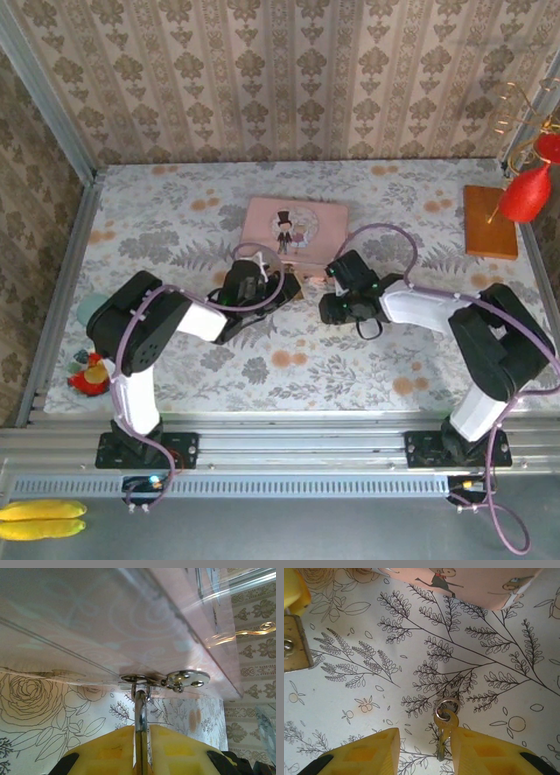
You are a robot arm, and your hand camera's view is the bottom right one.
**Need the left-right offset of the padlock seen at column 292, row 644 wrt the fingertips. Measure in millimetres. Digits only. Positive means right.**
-61

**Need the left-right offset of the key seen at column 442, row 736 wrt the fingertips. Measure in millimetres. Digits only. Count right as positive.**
+11

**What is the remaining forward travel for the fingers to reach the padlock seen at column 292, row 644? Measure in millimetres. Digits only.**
6

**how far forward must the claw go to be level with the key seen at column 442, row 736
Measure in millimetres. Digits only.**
7

